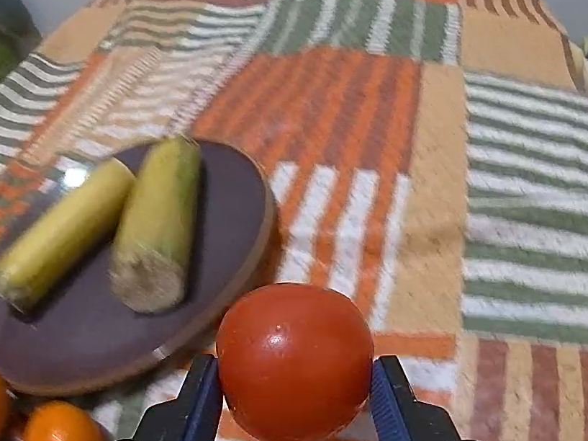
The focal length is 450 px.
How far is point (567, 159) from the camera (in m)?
0.251
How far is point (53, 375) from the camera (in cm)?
17.8
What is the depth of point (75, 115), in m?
0.386
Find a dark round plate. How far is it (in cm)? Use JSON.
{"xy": [83, 341], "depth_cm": 20.2}
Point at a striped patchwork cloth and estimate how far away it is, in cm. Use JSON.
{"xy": [455, 174], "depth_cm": 24.6}
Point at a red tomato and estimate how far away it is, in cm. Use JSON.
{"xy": [295, 347], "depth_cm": 10.6}
